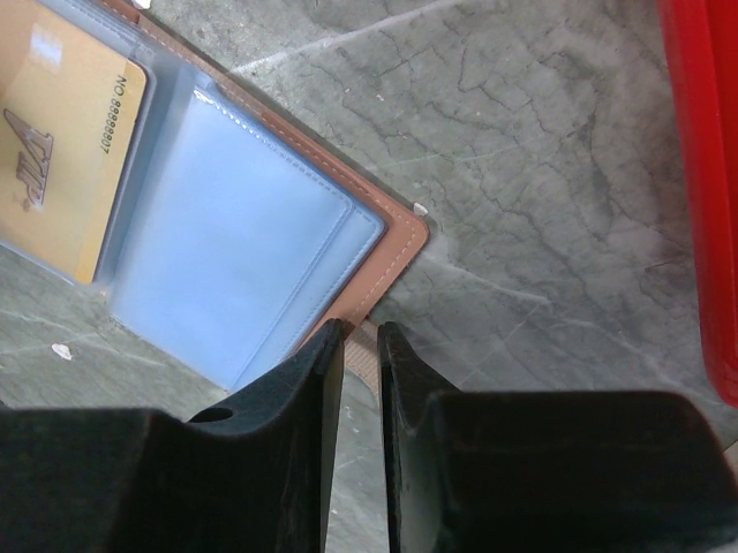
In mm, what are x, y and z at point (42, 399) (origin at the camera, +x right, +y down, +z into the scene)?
(-172, 64, 229)

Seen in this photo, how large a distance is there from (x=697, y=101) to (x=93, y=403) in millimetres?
257

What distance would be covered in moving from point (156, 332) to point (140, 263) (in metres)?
0.03

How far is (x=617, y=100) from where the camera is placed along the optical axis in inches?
4.19

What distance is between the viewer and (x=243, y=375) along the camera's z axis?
166mm

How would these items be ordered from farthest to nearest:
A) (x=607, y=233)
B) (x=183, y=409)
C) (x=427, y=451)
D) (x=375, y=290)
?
(x=183, y=409)
(x=375, y=290)
(x=607, y=233)
(x=427, y=451)

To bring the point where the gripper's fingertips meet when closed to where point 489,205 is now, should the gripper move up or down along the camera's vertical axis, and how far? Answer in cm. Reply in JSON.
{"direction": "up", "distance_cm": 3.6}

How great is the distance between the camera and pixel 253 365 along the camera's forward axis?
0.16 meters

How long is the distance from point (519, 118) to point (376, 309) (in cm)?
7.3

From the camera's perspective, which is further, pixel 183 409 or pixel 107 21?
pixel 183 409

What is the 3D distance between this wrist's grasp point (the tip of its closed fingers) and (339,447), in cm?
6.8

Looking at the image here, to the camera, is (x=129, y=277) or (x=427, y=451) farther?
(x=129, y=277)

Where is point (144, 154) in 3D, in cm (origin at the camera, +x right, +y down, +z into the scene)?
(-7.0, -3.5, 13.4)

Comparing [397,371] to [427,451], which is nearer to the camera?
[427,451]

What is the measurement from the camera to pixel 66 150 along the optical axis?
0.448 ft

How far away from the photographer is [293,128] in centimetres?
12.9

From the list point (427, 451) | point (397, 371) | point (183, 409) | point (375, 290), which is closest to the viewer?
point (427, 451)

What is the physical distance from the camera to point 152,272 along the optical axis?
152mm

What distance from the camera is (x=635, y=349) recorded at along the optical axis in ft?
0.44

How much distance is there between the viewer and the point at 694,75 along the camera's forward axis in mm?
74

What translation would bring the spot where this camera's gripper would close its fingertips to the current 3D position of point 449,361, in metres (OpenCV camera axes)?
(0.027, 0.013, 0.003)

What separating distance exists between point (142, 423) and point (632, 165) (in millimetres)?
119

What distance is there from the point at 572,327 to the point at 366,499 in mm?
121

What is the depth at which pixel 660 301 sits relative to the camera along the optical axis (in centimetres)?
12.5

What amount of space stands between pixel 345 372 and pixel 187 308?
60 millimetres

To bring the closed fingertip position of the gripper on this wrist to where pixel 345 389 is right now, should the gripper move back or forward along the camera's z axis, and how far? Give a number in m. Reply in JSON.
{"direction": "forward", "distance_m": 0.021}

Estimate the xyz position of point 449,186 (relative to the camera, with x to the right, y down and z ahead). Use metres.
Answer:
(0.020, -0.024, 0.126)
